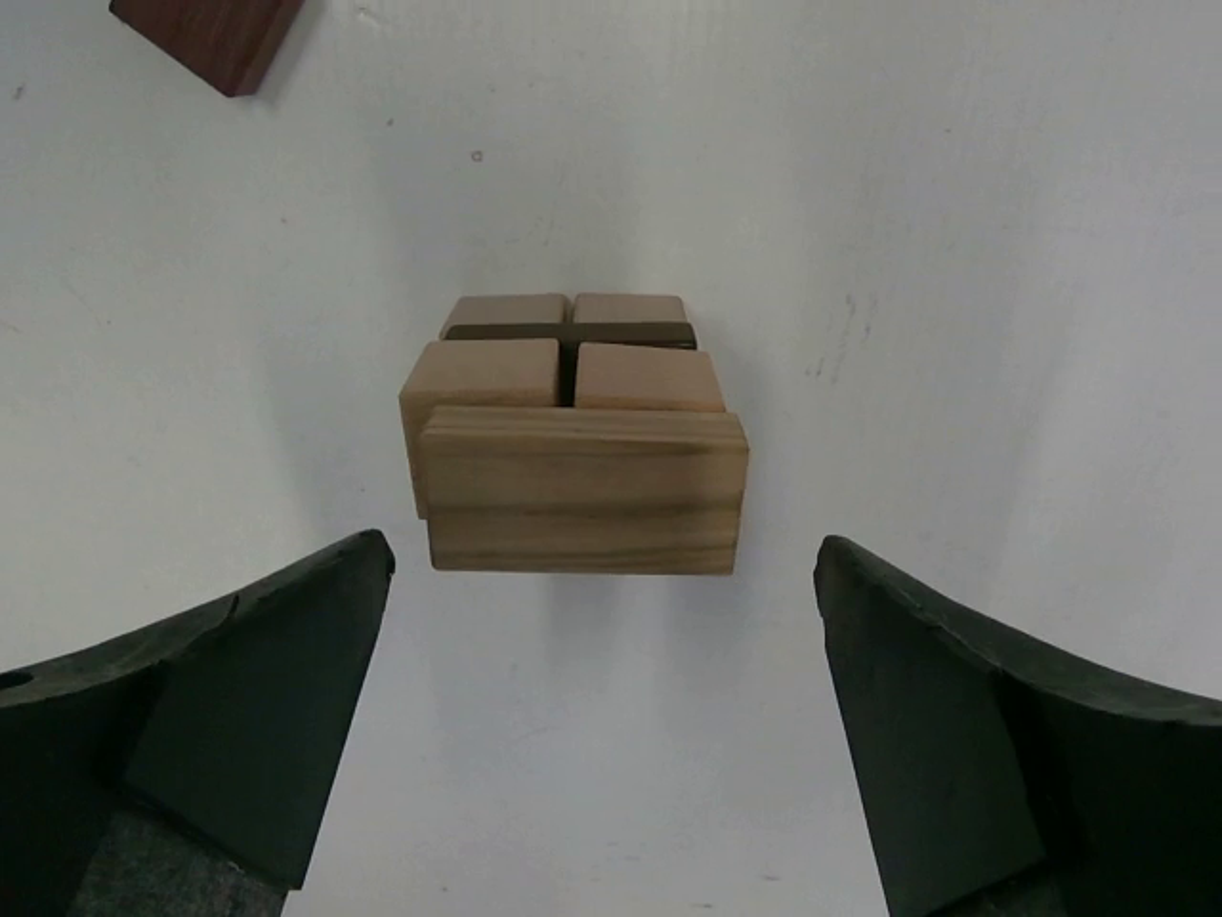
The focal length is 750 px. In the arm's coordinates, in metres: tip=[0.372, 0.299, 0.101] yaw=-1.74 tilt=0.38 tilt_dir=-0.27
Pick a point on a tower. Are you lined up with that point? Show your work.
Tower: pixel (573, 459)
Where the gripper would land: (599, 547)
Offset right in the picture ≈ -0.005 m
Offset up in the picture ≈ 0.021 m
Picture right, in the arm's axes = (cos(yaw), sin(yaw)) = (cos(-1.74), sin(-1.74)) = (-0.168, -0.986)
Picture up, in the arm's axes = (-sin(yaw), cos(yaw)) = (0.986, -0.168)
Move = offset right × picture right + offset up × picture up = -0.005 × (-0.168, -0.986) + 0.021 × (0.986, -0.168) = (0.022, 0.001) m
Target = tip + move = (0.372, 0.299) + (0.022, 0.001) = (0.394, 0.300) m
Distance to move = √(0.022² + 0.001²) = 0.022 m
Lined up (within 0.02 m)? 0.022 ≥ 0.02, so no
